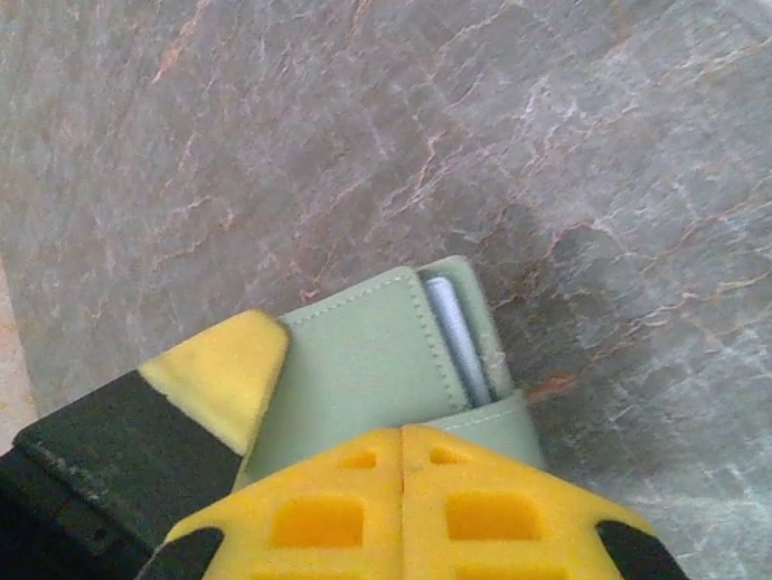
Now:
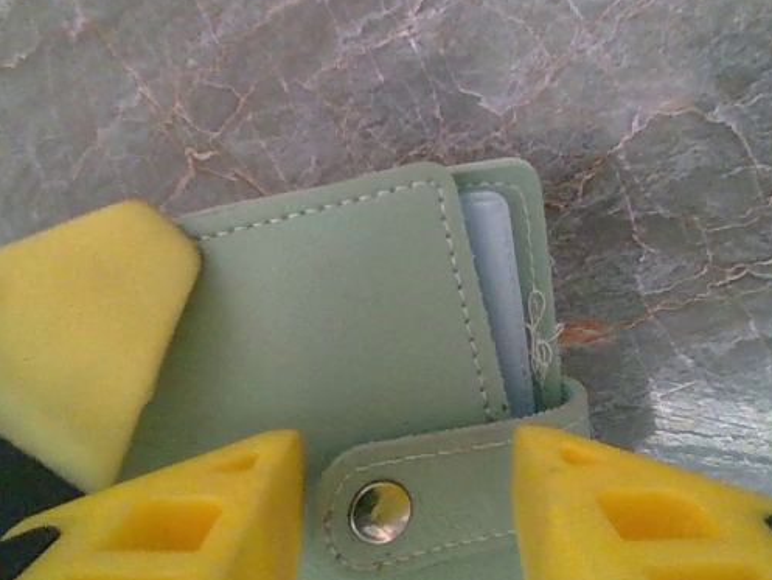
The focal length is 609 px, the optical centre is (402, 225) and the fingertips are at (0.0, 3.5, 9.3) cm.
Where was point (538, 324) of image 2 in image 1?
[488, 355]
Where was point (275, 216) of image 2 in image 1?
[325, 309]
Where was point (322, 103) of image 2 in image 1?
[376, 250]
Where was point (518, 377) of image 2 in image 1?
[474, 387]
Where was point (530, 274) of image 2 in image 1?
[476, 325]
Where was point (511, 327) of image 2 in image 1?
[466, 357]
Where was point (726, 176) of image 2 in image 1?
[613, 262]
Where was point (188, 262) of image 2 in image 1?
[283, 338]
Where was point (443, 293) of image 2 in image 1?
[420, 340]
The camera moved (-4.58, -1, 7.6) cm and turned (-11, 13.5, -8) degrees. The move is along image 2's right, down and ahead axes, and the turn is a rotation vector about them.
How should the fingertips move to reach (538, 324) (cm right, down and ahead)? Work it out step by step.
Match in image 1: (488, 355)
Lens distortion: small
With the camera's turn undone = (488, 355) rotated by (11, -13.5, 8) degrees = (333, 236)
Disparity in x = 333 - 538 = -205 px
Pixels from centre = 333 - 402 = -69 px
Depth = (focal length × move right - pixels from centre × move ahead) / disparity = (609 × (-4.58) - (-69) × 7.6) / (-205) = (-2789.22 - (-524.4)) / (-205) = -2264.82 / (-205) = 11.0 cm
Right of the camera = (x - centre x) × depth / focal length = (538 - 402) × 11.0 / 609 = 2.5 cm
Down from the camera = (y - centre y) × depth / focal length = (324 - 225) × 11.0 / 609 = 1.8 cm
From the fingertips = (right, down, depth) - fingertips = (2.5, 1.8, 11.0) - (0.0, 3.5, 9.3) = (2.5, -1.7, 1.7) cm
Between the fingers? no
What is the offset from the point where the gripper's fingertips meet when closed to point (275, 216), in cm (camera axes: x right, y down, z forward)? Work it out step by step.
Match in image 1: (325, 309)
Lens distortion: small
With the camera's turn undone = (325, 309) rotated by (11, -13.5, 8) degrees = (169, 170)
Disparity in x = 169 - 275 = -106 px
Pixels from centre = 169 - 402 = -233 px
Depth = (focal length × move right - pixels from centre × move ahead) / disparity = (609 × (-4.58) - (-233) × 7.6) / (-106) = (-2789.22 - (-1770.8)) / (-106) = -1018.42 / (-106) = 9.6 cm
Right of the camera = (x - centre x) × depth / focal length = (275 - 402) × 9.6 / 609 = -2.0 cm
Down from the camera = (y - centre y) × depth / focal length = (216 - 225) × 9.6 / 609 = -0.1 cm
From the fingertips = (right, down, depth) - fingertips = (-2.0, -0.1, 9.6) - (0.0, 3.5, 9.3) = (-2.0, -3.6, 0.3) cm
Between the fingers? no
